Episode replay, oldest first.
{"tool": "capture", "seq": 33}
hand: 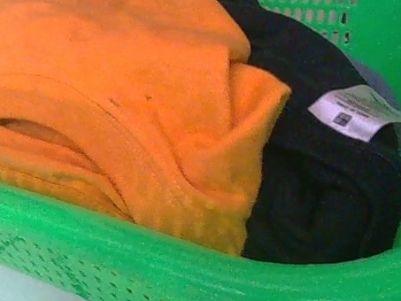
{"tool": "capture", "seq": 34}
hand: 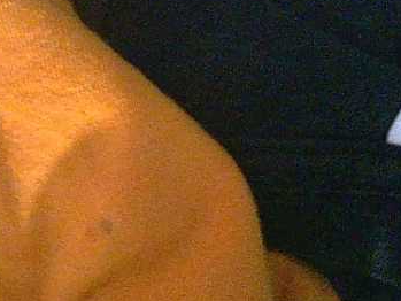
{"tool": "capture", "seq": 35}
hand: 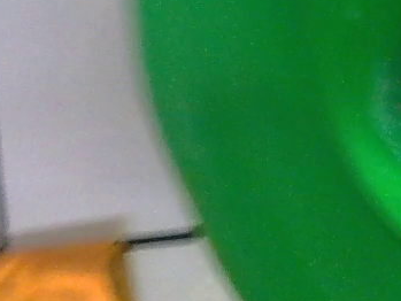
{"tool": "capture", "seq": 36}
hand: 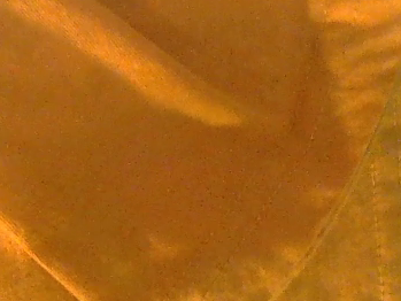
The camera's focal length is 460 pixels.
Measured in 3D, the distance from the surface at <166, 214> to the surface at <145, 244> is 0.9 centimetres.
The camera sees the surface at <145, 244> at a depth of 10.6 centimetres.
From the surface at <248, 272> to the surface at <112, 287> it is 3.2 centimetres.
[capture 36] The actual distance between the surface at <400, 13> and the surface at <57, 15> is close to 8.5 centimetres.
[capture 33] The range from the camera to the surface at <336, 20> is 31.4 centimetres.
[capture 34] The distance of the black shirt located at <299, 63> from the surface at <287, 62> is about 0.2 centimetres.
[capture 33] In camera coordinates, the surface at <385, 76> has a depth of 30.9 centimetres.
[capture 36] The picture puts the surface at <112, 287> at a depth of 10.2 centimetres.
